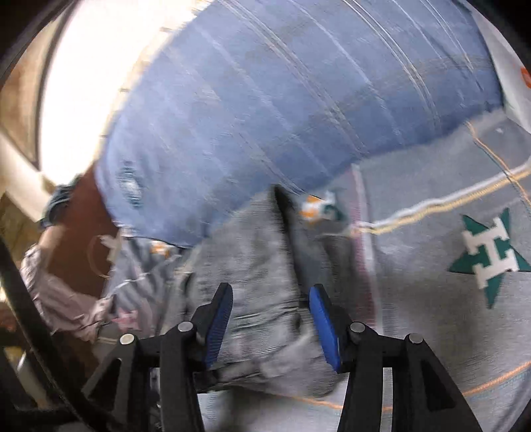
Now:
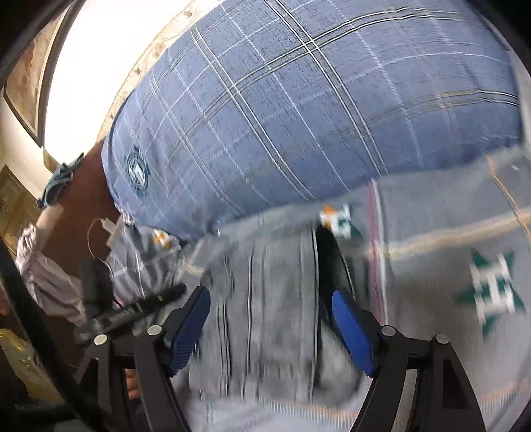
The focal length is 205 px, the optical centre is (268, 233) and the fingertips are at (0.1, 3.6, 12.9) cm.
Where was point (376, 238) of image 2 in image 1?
[360, 218]
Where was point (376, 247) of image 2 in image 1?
[360, 227]
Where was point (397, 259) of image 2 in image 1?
[382, 236]
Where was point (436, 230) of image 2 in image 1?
[422, 201]
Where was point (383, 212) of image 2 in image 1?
[366, 192]
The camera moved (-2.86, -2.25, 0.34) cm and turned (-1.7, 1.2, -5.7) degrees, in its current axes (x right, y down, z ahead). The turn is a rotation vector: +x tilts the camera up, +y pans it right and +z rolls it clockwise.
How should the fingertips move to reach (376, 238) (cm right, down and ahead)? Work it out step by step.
In image 1: (360, 218)
Lens distortion: too large to triangulate
Estimated depth ≈ 25.0 cm
Right of the camera ≈ 14.6 cm
Down from the camera ≈ 0.8 cm
Offset = (right, down, depth) - fingertips = (14.6, 0.8, 25.0) - (0.1, 3.6, 12.9) = (14.5, -2.8, 12.1) cm
Would the fingertips close on that exact spot? no
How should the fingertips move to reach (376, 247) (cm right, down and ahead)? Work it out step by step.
In image 1: (360, 227)
Lens distortion: too large to triangulate
Estimated depth ≈ 24.2 cm
Right of the camera ≈ 14.2 cm
Down from the camera ≈ 1.9 cm
Offset = (right, down, depth) - fingertips = (14.2, 1.9, 24.2) - (0.1, 3.6, 12.9) = (14.1, -1.7, 11.3) cm
Would the fingertips close on that exact spot? no
